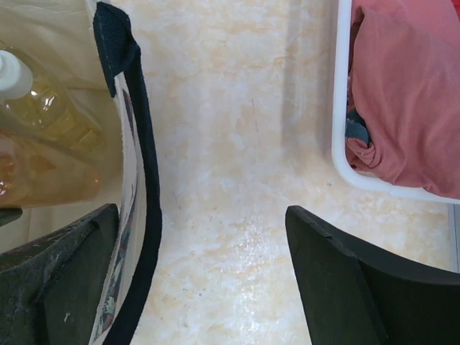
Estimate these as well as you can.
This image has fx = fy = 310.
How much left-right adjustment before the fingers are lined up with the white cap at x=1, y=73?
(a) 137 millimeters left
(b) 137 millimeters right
(a)

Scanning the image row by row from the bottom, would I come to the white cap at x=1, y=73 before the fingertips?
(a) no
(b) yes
(a)

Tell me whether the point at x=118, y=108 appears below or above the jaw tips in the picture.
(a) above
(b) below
(a)

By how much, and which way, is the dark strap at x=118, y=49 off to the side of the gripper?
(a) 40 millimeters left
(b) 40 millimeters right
(a)

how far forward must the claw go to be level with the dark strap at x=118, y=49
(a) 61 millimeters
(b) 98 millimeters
(a)

